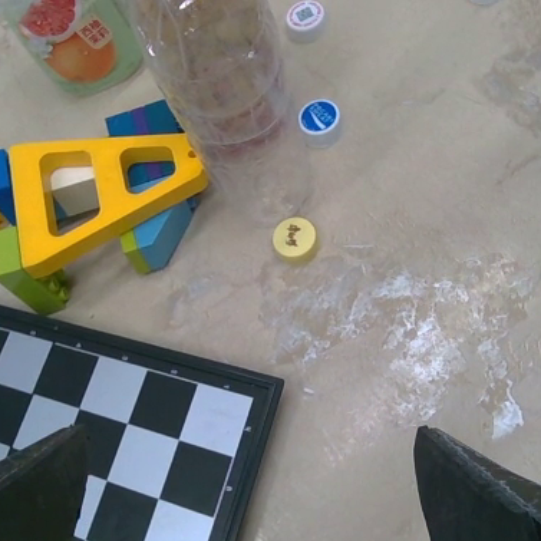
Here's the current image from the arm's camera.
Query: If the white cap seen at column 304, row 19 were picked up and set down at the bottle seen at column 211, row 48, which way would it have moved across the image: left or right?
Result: left
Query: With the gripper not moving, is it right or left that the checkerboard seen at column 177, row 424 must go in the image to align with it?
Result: right
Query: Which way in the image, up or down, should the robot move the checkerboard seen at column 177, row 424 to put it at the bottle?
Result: up
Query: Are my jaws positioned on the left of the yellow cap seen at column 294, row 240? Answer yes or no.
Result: Yes.
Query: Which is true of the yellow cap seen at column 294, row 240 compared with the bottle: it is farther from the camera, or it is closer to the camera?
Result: farther
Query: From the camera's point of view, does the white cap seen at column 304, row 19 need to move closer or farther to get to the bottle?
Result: closer
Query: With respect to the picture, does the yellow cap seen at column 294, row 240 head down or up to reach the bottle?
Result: up
